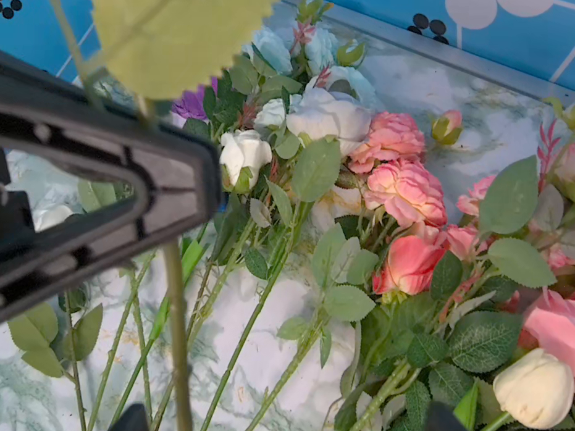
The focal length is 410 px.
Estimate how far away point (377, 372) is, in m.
0.320
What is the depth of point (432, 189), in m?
0.359
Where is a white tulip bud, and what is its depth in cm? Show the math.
Pixel: (533, 387)
Edge pixels: (508, 413), (570, 369)
Apparent size = sqrt((570 - 508)^2 + (413 - 369)^2) = 76 px
Real size: about 4.3 cm
Distance = focal length * real size / apparent size = 410 * 4.3 / 76 = 23.2 cm
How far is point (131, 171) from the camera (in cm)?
8.4
